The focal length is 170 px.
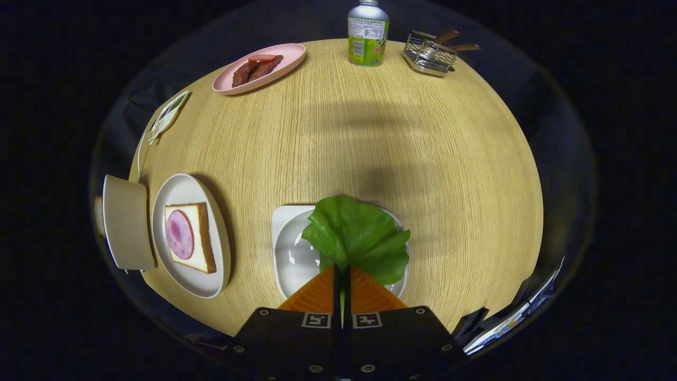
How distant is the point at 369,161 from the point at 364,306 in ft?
0.52

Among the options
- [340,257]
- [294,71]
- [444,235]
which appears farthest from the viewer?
[294,71]

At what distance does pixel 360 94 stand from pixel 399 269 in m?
0.25

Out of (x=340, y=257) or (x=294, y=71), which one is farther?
(x=294, y=71)

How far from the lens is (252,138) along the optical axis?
0.654 feet

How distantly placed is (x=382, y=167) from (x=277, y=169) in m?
0.12

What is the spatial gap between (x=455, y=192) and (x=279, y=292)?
246mm

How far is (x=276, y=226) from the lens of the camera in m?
0.18

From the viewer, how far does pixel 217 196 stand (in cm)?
18.9

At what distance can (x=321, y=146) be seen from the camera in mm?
191

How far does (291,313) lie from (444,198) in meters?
0.19

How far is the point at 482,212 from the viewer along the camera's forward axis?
0.16 m

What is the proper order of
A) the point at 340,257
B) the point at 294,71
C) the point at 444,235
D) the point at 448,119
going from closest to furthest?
the point at 340,257 < the point at 444,235 < the point at 448,119 < the point at 294,71

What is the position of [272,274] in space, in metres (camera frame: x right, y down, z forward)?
(-0.082, 0.102, 0.171)

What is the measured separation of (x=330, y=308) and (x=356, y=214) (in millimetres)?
93

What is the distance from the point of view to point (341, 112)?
0.645 feet

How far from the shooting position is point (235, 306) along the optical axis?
166 millimetres

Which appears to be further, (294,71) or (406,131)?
(294,71)

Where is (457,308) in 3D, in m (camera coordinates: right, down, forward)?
(0.153, 0.170, 0.145)

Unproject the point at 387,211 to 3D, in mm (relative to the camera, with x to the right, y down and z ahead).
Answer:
(45, 16, 171)

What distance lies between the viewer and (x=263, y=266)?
0.568ft

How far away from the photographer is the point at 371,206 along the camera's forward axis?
15.4 cm

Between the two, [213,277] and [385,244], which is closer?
[385,244]
